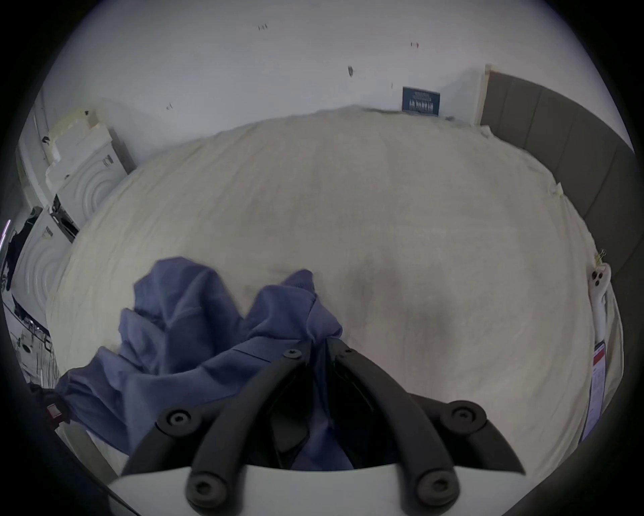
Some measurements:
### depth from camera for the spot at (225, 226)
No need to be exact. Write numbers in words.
twenty-four centimetres

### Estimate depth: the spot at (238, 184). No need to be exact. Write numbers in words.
thirty centimetres

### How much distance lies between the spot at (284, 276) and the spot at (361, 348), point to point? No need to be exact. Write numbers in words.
ten centimetres

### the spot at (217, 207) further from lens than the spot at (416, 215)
yes

